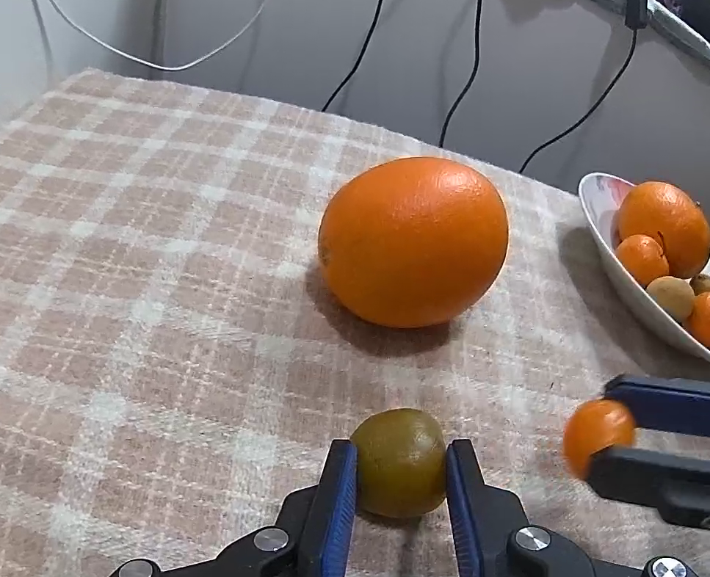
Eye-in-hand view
Query: Pixel column 45, row 274 is how far from the camera? Measure in cm. Use a full sentence.
Result: Relative to the camera, pixel column 45, row 274 sits at a depth of 14.7 cm.
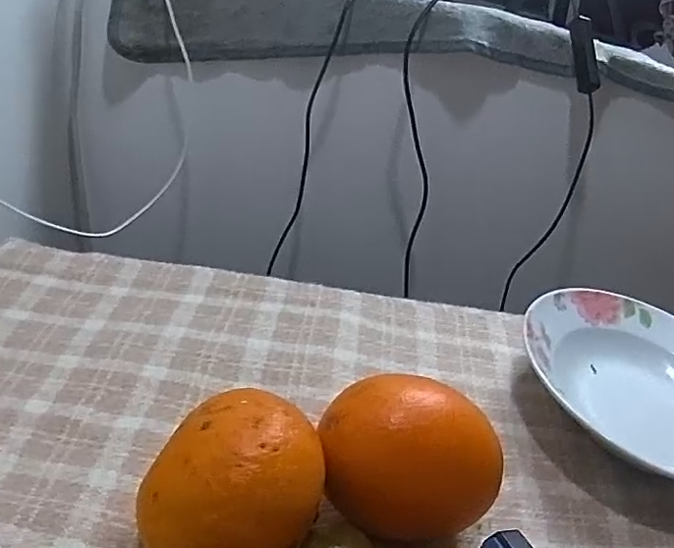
Query: Pixel column 464, row 528 is how far from the camera? Measure in cm. Use a full sentence.
Result: Relative to the camera, pixel column 464, row 528 sits at a depth of 21.4 cm.
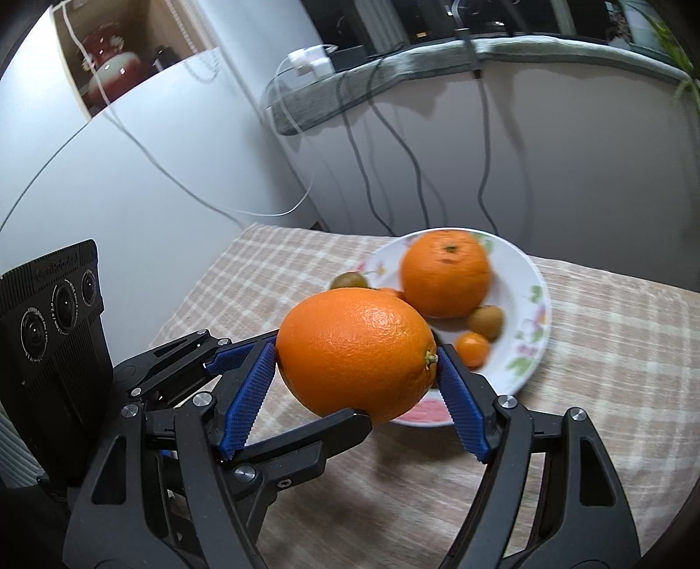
Query: Pixel column 231, row 117 is how far from the camera? Measure in cm. Use a full sentence.
Result: Relative to the camera, pixel column 231, row 117 sits at a depth of 44.6 cm.
